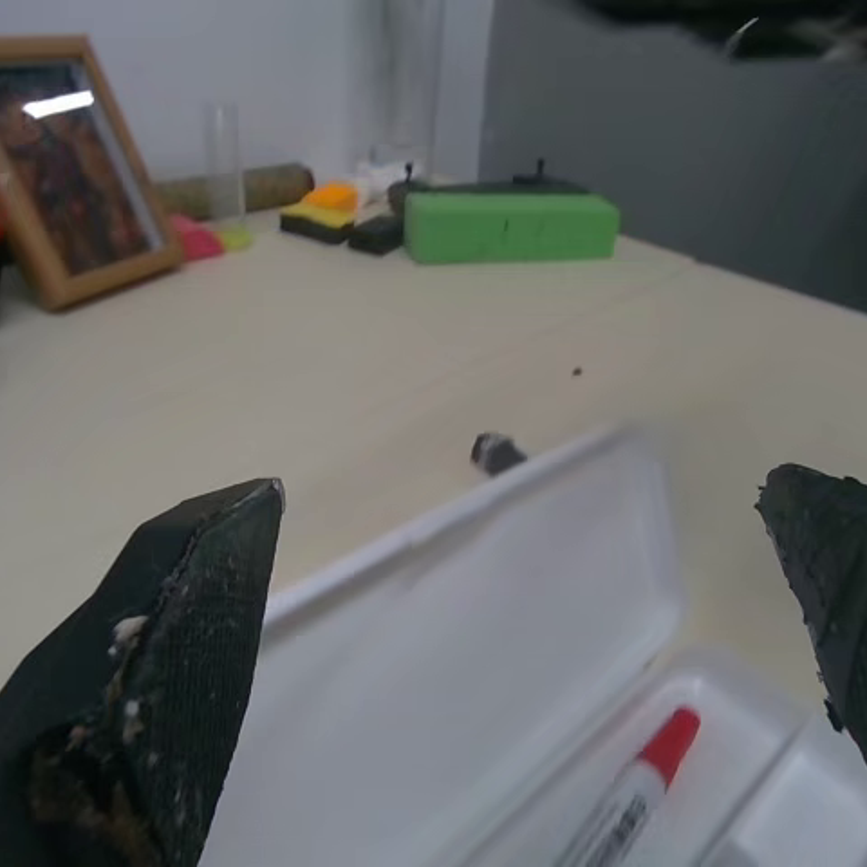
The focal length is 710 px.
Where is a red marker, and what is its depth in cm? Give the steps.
Location: (616, 822)
Endpoints: (615, 782), (654, 810)
Apparent size = sqrt((654 - 615)^2 + (810 - 782)^2) = 48 px
True size: about 1.4 cm
Depth = focal length * true size / apparent size = 710 * 1.4 / 48 = 20.7 cm
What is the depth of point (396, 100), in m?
0.772
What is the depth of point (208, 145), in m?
0.574
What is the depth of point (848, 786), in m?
0.232
